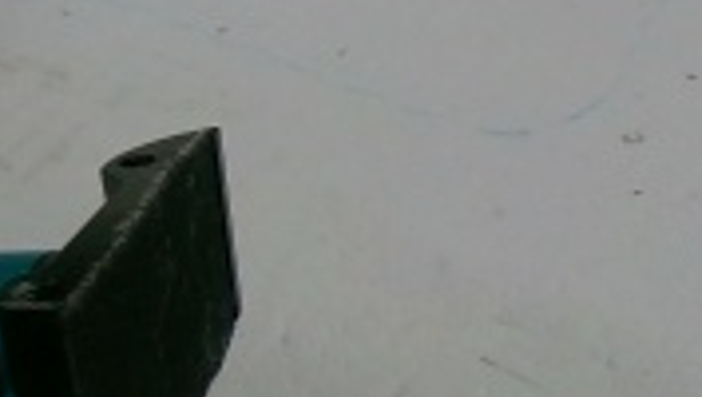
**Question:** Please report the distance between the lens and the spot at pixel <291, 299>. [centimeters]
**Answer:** roughly 19.5 cm

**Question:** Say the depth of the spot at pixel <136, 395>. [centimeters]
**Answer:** roughly 8.6 cm

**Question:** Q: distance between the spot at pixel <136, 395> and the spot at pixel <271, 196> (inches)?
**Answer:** roughly 5.2 in

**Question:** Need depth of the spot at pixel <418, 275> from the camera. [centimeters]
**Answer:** roughly 19.7 cm

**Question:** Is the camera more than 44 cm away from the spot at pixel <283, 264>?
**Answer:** no

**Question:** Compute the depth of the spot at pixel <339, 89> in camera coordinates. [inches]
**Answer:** roughly 9.6 in

